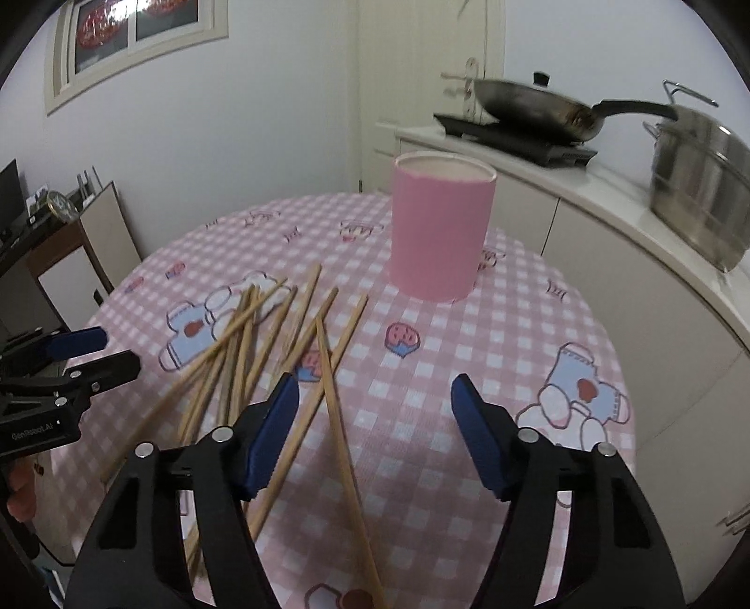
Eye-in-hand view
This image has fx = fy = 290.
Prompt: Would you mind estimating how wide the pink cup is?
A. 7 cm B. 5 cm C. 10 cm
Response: A

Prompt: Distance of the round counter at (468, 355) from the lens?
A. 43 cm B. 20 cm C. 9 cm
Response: B

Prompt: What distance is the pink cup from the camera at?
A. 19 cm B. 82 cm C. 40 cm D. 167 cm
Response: A

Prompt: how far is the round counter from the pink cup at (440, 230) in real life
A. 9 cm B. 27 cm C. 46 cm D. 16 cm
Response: A

